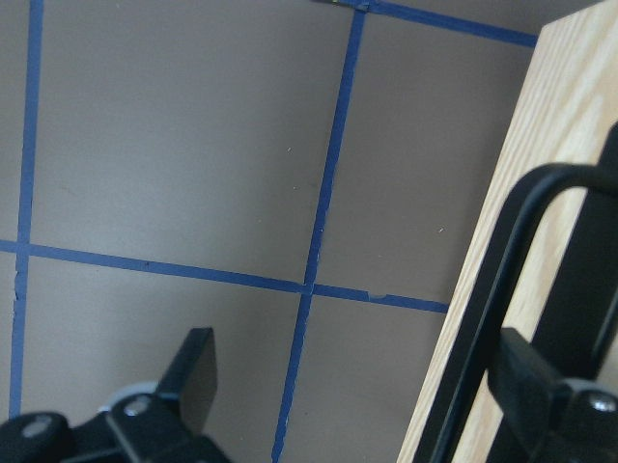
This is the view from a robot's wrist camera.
* **the handle at (x=492, y=290) left/right from fingers:** 3.9 cm right
* **Cam view up-or-down from the gripper axis for the handle at (x=492, y=290):** up
